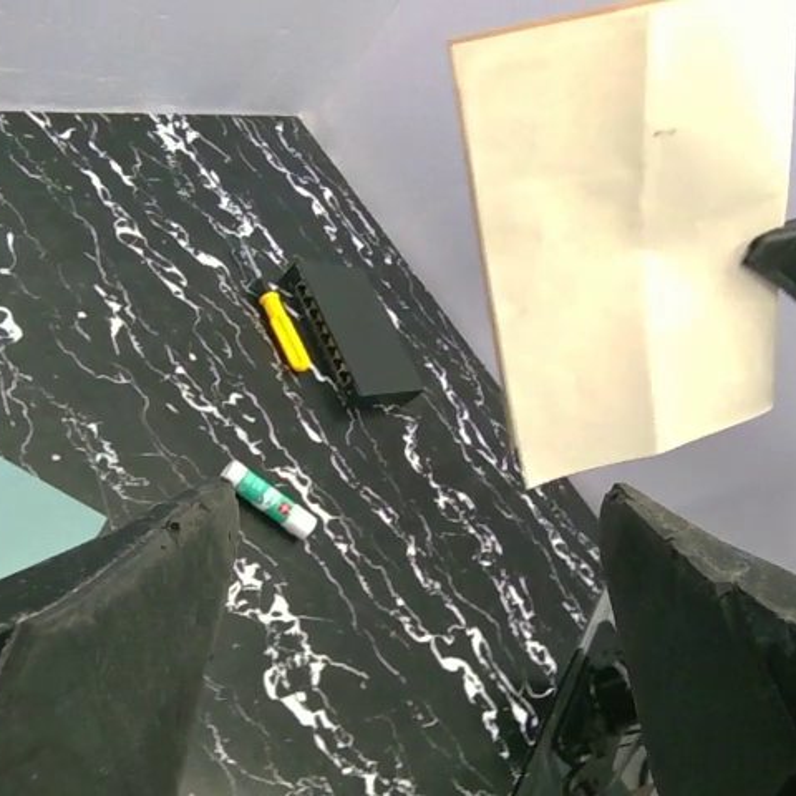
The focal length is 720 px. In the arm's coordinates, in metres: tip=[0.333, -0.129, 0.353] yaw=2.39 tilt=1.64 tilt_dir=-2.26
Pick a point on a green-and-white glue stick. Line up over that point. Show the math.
Green-and-white glue stick: pixel (256, 490)
Going straight down, the gripper lands: left of the image
Gap right in the image ≈ 0.116 m
Gap up in the image ≈ 0.247 m
Image right, in the arm's axes = (cos(yaw), sin(yaw)) = (cos(2.39), sin(2.39)) = (-0.731, 0.683)
Image up, in the arm's axes = (-sin(yaw), cos(yaw)) = (-0.683, -0.731)
Move = gap right × image right + gap up × image up = 0.116 × (-0.731, 0.683) + 0.247 × (-0.683, -0.731) = (-0.253, -0.101) m
Target = tip + move = (0.333, -0.129) + (-0.253, -0.101) = (0.080, -0.230) m
Distance to move = √((-0.253)² + (-0.101)²) = 0.272 m
Lined up before the move (within 0.02 m)? 0.272 ≥ 0.02, so no
